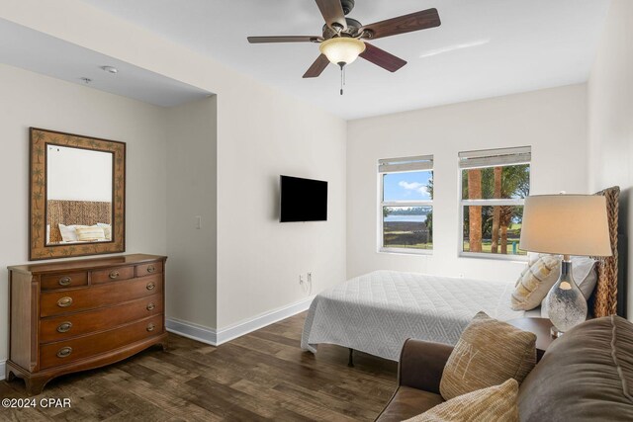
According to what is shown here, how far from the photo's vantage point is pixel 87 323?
2.80 m

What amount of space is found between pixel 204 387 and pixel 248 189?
1935 mm

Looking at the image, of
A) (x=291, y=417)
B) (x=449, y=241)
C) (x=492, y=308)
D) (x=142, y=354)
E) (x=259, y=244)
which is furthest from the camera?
(x=449, y=241)

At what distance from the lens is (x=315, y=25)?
272 centimetres

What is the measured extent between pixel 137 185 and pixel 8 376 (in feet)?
6.17

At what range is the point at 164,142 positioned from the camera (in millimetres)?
3939

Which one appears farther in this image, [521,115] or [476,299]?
[521,115]

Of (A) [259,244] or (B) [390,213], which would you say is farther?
(B) [390,213]

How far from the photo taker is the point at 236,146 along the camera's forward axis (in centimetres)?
366

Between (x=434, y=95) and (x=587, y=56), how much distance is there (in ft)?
4.82

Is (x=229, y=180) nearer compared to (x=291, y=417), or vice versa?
(x=291, y=417)

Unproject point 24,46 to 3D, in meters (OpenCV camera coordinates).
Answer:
(-2.03, -1.14, 2.49)

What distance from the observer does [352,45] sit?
2205 mm

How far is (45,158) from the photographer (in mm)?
2973

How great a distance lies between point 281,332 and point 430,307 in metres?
1.73

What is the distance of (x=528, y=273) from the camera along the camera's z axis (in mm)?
2623

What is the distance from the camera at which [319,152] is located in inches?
193

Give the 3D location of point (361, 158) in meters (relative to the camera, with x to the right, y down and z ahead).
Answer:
(0.68, -0.79, 5.38)

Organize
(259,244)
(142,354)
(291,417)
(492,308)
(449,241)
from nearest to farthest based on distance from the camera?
1. (291,417)
2. (492,308)
3. (142,354)
4. (259,244)
5. (449,241)

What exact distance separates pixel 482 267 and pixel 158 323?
3.71m

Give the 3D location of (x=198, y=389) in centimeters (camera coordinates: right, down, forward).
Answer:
(-85, 129, 258)

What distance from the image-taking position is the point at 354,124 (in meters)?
5.45

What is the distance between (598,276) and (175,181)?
3698mm
